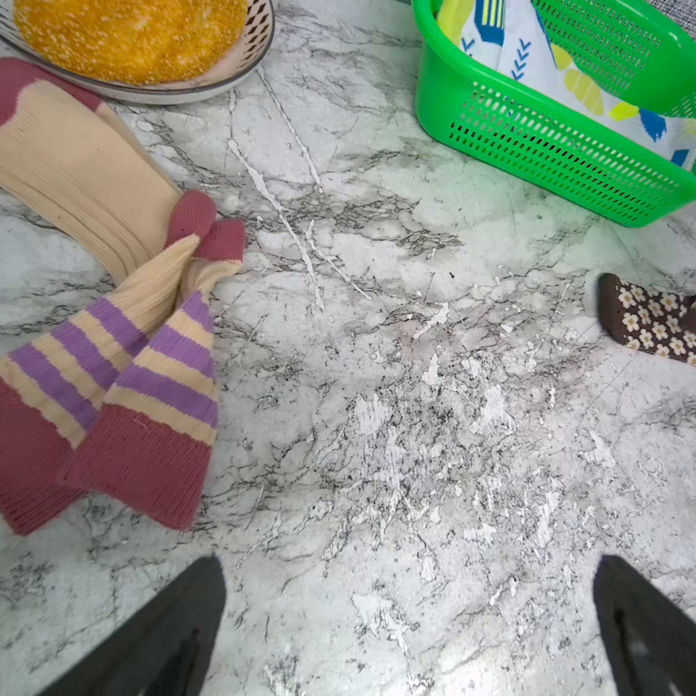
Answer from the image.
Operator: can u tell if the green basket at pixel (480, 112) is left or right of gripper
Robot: right
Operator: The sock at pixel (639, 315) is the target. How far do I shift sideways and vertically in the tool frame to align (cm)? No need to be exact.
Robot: right by 25, down by 6
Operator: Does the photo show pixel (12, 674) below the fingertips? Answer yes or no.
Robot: Yes.
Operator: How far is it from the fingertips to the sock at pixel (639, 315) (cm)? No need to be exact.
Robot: 40
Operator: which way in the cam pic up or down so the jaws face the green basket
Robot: up
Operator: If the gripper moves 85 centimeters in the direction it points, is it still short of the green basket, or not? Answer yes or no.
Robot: No.
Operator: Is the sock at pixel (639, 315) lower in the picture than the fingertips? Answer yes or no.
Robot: No.
